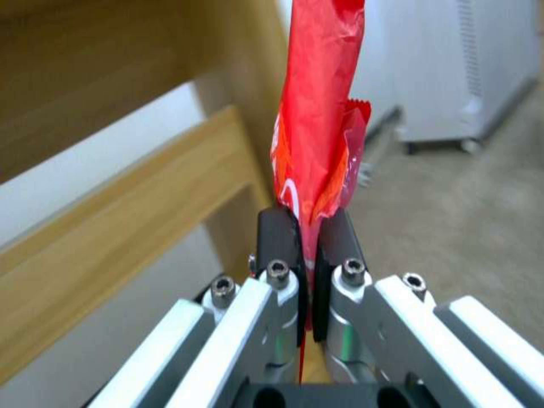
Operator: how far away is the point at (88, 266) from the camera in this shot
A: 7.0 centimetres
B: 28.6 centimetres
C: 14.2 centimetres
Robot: B
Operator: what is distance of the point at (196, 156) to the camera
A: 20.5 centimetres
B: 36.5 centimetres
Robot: B
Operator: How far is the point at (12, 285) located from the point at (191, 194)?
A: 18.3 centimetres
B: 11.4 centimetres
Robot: A
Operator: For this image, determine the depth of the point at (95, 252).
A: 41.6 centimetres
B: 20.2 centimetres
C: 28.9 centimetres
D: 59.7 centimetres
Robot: C
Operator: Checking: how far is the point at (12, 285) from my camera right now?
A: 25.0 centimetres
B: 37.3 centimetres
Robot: A
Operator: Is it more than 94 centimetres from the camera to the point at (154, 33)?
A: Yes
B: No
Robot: B
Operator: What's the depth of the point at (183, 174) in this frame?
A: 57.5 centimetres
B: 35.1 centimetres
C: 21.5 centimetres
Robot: B
